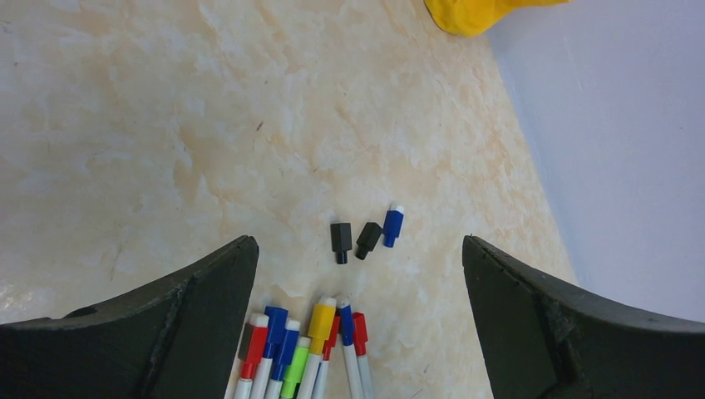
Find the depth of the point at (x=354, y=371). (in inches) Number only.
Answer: 11.7
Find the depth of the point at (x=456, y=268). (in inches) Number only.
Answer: 16.5
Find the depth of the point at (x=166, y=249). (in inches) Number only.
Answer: 8.3
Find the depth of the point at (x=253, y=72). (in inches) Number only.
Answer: 10.1
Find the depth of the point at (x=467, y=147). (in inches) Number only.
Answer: 17.7
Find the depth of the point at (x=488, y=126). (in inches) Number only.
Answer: 19.3
